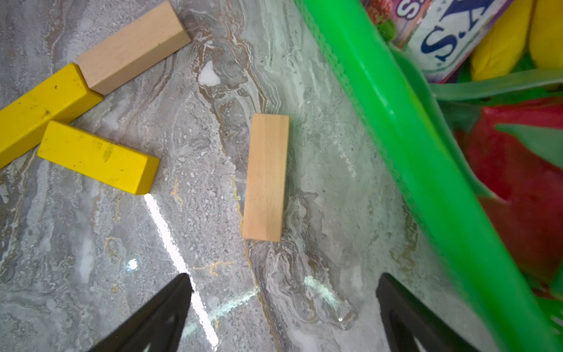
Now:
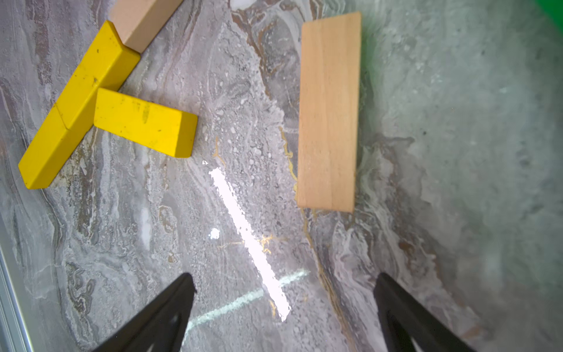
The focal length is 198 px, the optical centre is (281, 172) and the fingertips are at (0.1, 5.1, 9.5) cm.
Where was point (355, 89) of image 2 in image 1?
[284, 162]
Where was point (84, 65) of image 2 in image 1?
[34, 96]
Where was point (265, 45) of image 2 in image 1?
[224, 115]
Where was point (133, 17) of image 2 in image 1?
[105, 68]
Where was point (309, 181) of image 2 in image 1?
[252, 219]
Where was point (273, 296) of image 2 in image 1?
[217, 312]
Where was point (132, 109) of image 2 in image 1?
[91, 147]
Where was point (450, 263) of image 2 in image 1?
[336, 273]
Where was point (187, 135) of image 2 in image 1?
[149, 176]
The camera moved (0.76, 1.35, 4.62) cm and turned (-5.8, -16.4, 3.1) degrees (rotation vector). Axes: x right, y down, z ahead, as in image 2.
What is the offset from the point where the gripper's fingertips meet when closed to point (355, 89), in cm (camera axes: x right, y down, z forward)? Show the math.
Match in image 1: (284, 162)
Lens distortion: small, but non-square pixels can throw off triangulation
Estimated depth ≈ 9.4 cm
Right of the camera ≈ 3.5 cm
Down from the camera ≈ -3.7 cm
Offset = (right, down, depth) - fingertips = (3.5, -3.7, 9.4) - (0.1, 5.1, 9.5) = (3.4, -8.8, -0.1) cm
If I closed now, would that point be between the fingertips? no
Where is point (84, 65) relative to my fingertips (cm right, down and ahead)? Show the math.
Match in image 1: (34, 96)
Lens distortion: small
Without the rotation = (34, 96) rotated by (5.8, 16.4, -3.1) degrees = (135, 104)
Disparity in x = 135 - 84 = 51 px
Pixels from centre = 135 - 281 = -146 px
Depth = (focal length × move right - pixels from centre × move ahead) / disparity = (198 × 0.76 - (-146) × 4.62) / 51 = (150.48 - (-674.52)) / 51 = 825 / 51 = 16.2 cm
Right of the camera ≈ -16.2 cm
Down from the camera ≈ -8.2 cm
Offset = (right, down, depth) - fingertips = (-16.2, -8.2, 16.2) - (0.1, 5.1, 9.5) = (-16.3, -13.3, 6.7) cm
If I closed now, would that point be between the fingertips? no
